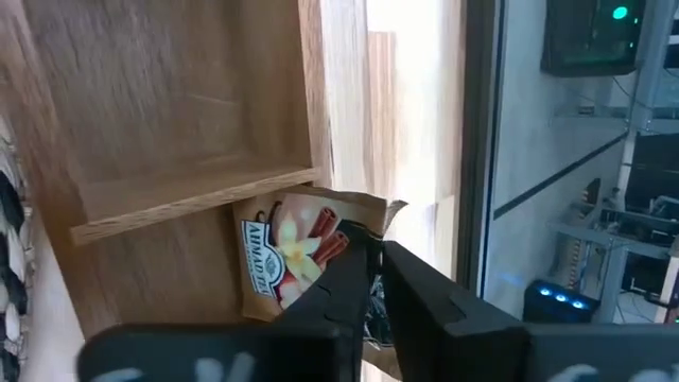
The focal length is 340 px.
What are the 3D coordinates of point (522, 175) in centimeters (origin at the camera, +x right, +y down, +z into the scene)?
(121.8, -12.1, 230.2)

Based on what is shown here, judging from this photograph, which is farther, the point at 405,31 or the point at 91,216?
the point at 405,31

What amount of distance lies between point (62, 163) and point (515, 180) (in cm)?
248.1

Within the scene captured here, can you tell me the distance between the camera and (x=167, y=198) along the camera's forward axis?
3.56 inches

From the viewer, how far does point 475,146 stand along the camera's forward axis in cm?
25.8

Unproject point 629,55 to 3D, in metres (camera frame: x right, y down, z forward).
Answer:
(1.584, -0.757, 1.875)

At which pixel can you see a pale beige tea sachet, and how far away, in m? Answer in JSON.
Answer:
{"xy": [286, 249], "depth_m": 0.120}

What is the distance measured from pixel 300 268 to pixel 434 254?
174mm

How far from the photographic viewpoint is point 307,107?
0.110 metres

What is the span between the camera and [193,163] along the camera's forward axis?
0.425ft

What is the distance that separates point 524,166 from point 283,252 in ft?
8.249

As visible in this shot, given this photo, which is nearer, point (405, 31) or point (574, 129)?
point (405, 31)

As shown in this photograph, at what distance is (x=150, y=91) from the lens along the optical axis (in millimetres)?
116

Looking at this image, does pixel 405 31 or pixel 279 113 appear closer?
pixel 279 113

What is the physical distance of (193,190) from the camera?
0.317 feet

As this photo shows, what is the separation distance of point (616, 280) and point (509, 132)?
160.7 cm

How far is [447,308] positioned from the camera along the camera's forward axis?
0.065 meters

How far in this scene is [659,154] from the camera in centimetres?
312.4
